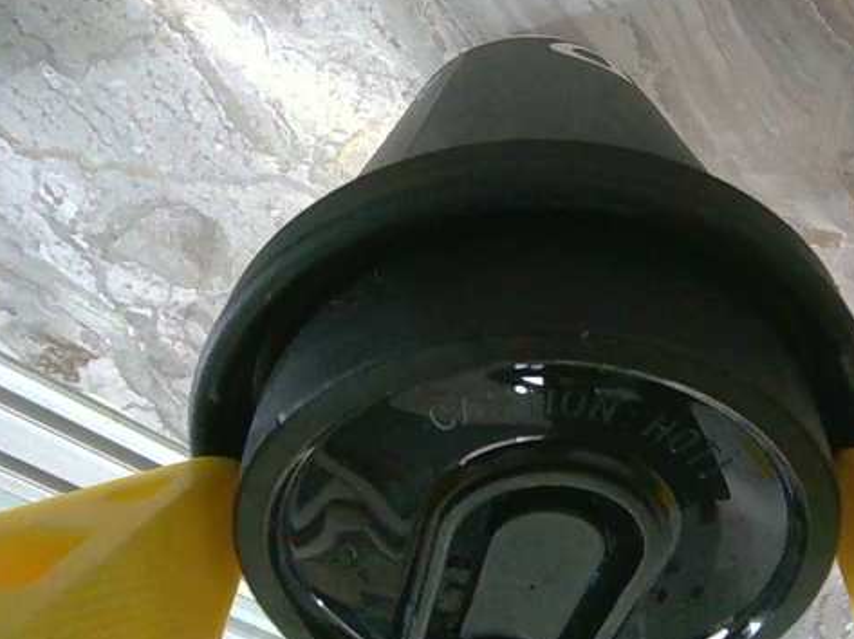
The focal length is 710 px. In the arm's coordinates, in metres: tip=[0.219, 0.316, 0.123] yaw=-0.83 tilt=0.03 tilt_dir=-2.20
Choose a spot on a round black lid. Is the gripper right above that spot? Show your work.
Round black lid: pixel (531, 383)
Where the gripper would land: (541, 486)
Offset right in the image ≈ -0.001 m
Offset up in the image ≈ 0.027 m
Image right, in the arm's axes = (cos(yaw), sin(yaw)) = (cos(-0.83), sin(-0.83)) = (0.675, -0.738)
Image up, in the arm's axes = (-sin(yaw), cos(yaw)) = (0.738, 0.675)
Move = offset right × image right + offset up × image up = -0.001 × (0.675, -0.738) + 0.027 × (0.738, 0.675) = (0.019, 0.019) m
Target = tip + move = (0.219, 0.316) + (0.019, 0.019) = (0.238, 0.335) m
Distance to move = √(0.019² + 0.019²) = 0.027 m
Lined up (within 0.02 m)? 0.027 ≥ 0.02, so no
